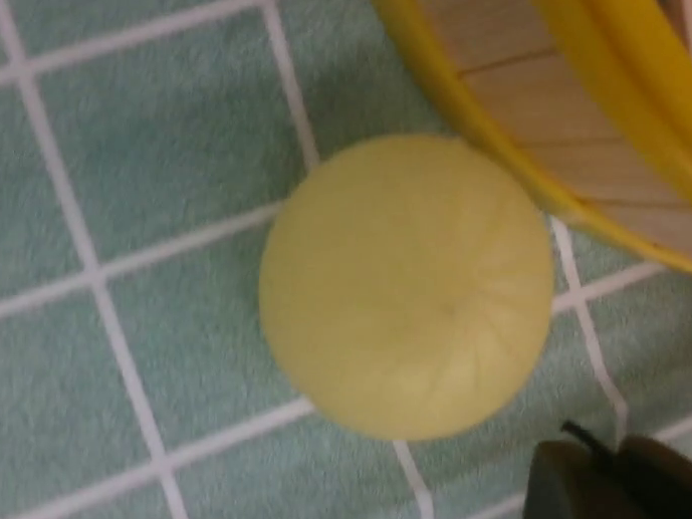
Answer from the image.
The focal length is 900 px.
Who is nearer to the camera, point (269, 381) or point (383, 217)? Point (383, 217), I think.
Could you estimate how far point (386, 70) is from the camera? Close to 194 mm.
Work out how far point (328, 455) is from point (88, 467). About 51 mm apart.
What's the depth to point (538, 151)? Point (538, 151) sits about 184 mm away.
Let me know whether point (328, 455) is farther from the camera than 300 mm. Reply YES or NO. NO.
What's the camera's distance to point (47, 322)? Maybe 175 mm.
Quick one: depth of point (88, 467)? About 180 mm from the camera.
